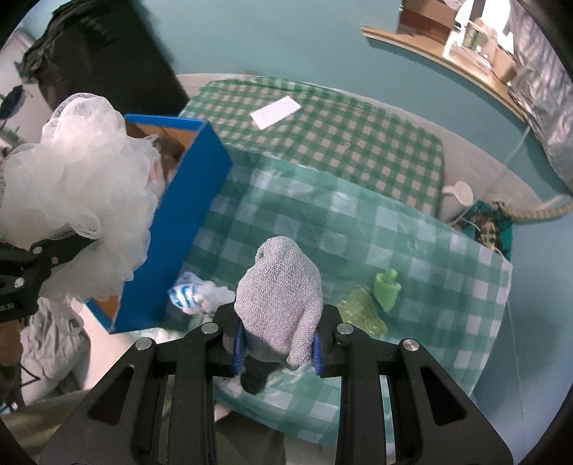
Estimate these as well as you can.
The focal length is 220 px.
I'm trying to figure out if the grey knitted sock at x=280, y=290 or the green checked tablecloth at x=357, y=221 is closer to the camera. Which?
grey knitted sock
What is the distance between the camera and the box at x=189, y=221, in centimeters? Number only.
30.1
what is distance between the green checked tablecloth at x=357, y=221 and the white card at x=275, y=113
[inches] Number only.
27.2
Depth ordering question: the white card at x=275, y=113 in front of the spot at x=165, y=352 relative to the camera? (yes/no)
no
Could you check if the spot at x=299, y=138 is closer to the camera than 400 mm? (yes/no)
no
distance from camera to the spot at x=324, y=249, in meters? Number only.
0.302
